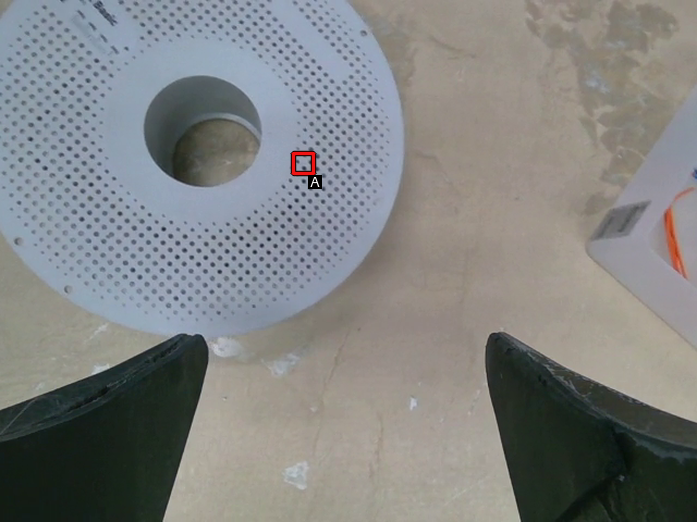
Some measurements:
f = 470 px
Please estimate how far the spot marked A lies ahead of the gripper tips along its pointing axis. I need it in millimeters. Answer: Roughly 111 mm
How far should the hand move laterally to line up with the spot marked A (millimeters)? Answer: 24 mm left
